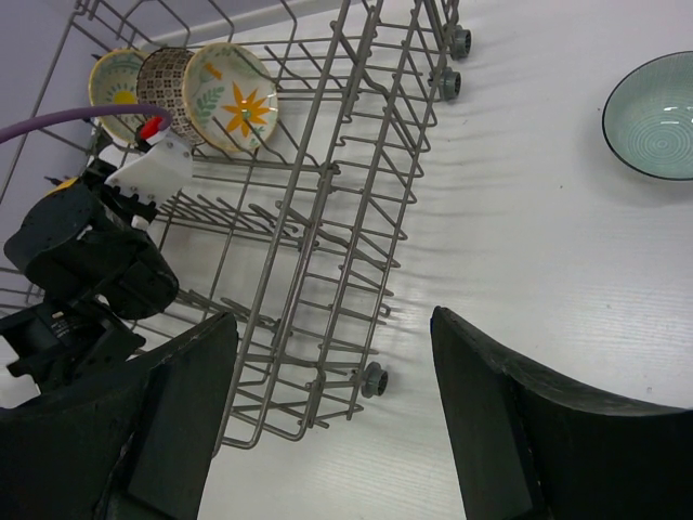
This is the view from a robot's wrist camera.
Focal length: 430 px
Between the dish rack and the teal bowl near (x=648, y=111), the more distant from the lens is the dish rack.
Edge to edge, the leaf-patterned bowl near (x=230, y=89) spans 4in.
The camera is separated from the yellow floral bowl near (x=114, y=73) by 22in.
